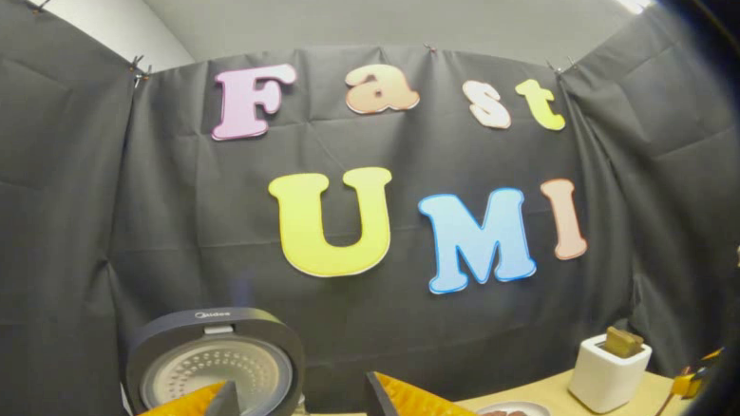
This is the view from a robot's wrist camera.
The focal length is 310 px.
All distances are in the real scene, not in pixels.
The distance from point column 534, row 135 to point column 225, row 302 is 130.1 centimetres.
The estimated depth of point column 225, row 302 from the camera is 73.0 centimetres.
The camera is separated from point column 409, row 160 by 96.0 centimetres.
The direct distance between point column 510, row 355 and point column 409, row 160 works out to 78.4 centimetres.
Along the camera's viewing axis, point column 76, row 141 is 60.8 centimetres out.
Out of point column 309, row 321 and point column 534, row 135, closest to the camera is point column 309, row 321.
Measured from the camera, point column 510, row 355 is 79.5 centimetres away.
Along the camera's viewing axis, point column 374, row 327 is 77.5 centimetres out.
